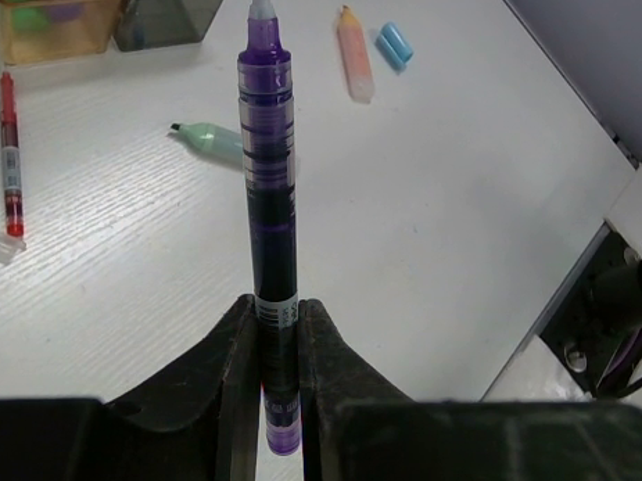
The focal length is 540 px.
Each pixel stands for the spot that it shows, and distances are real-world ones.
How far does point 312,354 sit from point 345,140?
39.8 centimetres

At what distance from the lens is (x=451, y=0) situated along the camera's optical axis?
0.638 meters

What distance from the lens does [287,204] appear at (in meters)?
0.106

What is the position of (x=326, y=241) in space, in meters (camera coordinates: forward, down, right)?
(0.433, 0.001, 0.004)

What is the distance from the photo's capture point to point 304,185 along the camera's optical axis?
443mm

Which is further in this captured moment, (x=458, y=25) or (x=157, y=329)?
(x=458, y=25)

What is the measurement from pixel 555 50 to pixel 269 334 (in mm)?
753

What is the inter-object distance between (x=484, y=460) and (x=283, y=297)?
0.088m

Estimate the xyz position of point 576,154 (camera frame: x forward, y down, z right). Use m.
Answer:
(0.646, -0.101, 0.299)

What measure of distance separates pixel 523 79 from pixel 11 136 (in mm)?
550

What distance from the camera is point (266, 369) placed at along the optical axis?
130mm

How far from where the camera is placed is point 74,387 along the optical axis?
31.0cm

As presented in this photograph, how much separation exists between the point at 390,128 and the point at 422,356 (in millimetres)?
213

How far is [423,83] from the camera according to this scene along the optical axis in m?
0.560

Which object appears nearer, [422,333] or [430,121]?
[422,333]

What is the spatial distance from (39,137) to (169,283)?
0.130 m

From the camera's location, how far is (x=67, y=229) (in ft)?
1.116

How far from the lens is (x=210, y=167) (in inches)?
16.01

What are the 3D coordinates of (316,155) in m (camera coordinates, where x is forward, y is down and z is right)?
(0.460, -0.071, -0.004)

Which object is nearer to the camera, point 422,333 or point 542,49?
point 422,333

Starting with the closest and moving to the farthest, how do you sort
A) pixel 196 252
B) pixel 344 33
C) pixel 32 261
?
pixel 32 261
pixel 196 252
pixel 344 33

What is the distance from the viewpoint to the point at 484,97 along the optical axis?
601mm

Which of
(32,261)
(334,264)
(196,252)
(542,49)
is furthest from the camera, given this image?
(542,49)
